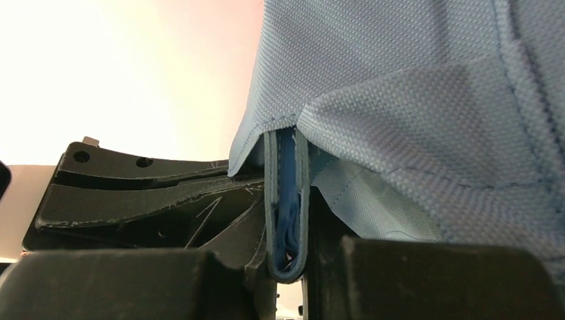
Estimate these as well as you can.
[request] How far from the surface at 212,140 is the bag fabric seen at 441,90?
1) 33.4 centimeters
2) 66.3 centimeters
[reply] 2
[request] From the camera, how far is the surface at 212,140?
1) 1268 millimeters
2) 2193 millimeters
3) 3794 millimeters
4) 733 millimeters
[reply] 4
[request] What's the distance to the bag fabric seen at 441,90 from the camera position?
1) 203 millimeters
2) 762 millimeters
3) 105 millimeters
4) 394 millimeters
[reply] 3
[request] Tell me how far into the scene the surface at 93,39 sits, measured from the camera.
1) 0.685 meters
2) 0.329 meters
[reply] 1
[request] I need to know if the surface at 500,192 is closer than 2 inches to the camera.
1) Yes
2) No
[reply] 2
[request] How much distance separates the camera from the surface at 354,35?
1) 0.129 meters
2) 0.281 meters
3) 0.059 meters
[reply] 1
